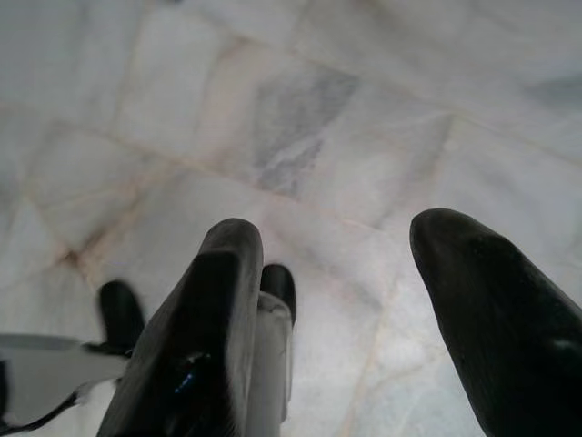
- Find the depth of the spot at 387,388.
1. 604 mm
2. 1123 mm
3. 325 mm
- 1.
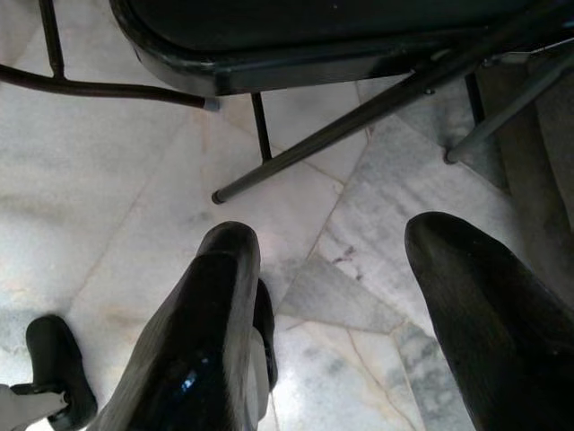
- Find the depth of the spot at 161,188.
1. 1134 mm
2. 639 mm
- 2.
